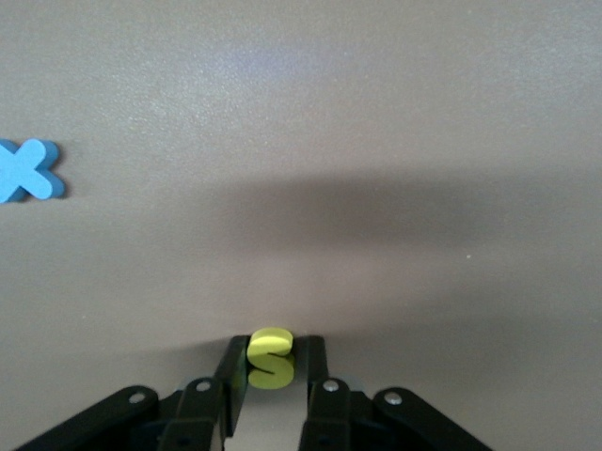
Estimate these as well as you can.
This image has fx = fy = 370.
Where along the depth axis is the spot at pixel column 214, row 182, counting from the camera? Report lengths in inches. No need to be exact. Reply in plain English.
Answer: The z-distance from the camera to the spot at pixel column 214, row 182 is 6in.
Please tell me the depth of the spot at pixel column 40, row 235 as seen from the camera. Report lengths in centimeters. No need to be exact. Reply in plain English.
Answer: The estimated depth of the spot at pixel column 40, row 235 from the camera is 15cm.
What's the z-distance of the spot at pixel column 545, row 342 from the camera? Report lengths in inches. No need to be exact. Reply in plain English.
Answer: From the viewpoint of this photo, the spot at pixel column 545, row 342 is 6in away.
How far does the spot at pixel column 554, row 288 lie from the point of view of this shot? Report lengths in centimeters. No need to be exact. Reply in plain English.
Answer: The estimated depth of the spot at pixel column 554, row 288 from the camera is 15cm.
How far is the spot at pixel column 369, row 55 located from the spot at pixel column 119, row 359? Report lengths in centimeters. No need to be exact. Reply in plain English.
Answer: The segment joining the spot at pixel column 369, row 55 and the spot at pixel column 119, row 359 has a length of 16cm.
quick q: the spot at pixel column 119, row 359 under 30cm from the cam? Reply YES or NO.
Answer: YES
